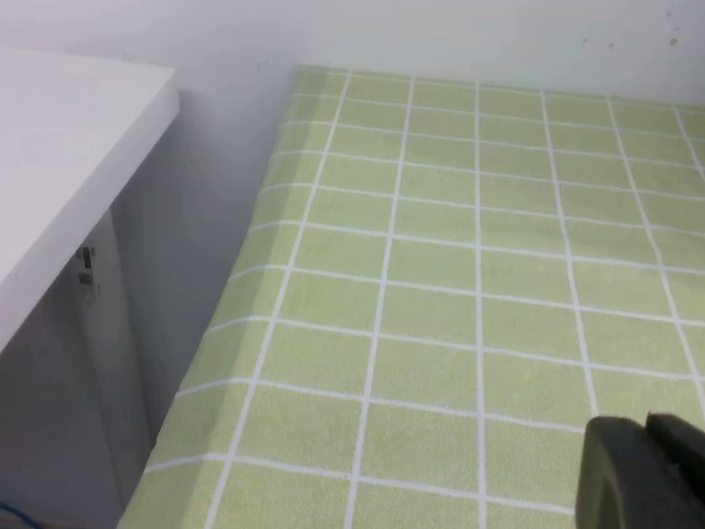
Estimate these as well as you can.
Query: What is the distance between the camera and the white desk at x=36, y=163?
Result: About 47.5 centimeters.
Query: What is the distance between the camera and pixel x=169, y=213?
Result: About 70.5 centimeters.
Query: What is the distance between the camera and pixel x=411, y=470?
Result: About 28.8 centimeters.
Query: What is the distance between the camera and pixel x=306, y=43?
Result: About 59.5 centimeters.
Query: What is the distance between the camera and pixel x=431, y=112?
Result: About 55.2 centimeters.
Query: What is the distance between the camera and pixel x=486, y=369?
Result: About 33.7 centimeters.
